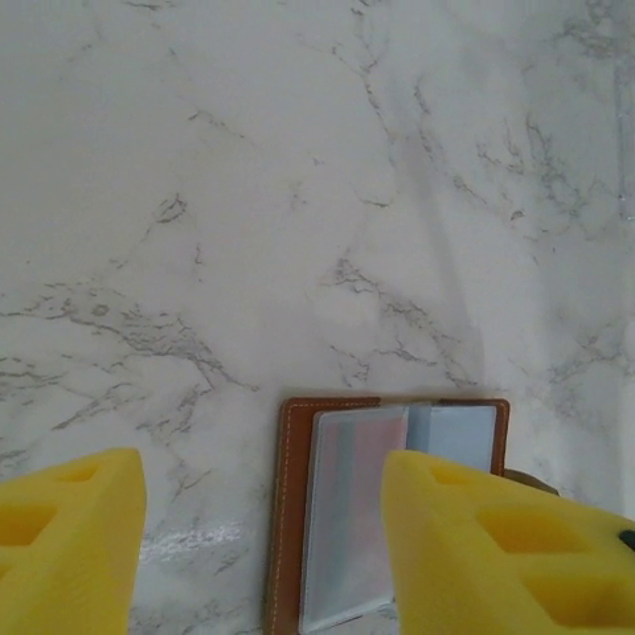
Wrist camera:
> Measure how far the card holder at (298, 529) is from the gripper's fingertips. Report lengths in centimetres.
14
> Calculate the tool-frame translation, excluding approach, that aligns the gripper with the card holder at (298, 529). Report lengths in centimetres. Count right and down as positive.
(1, 11)
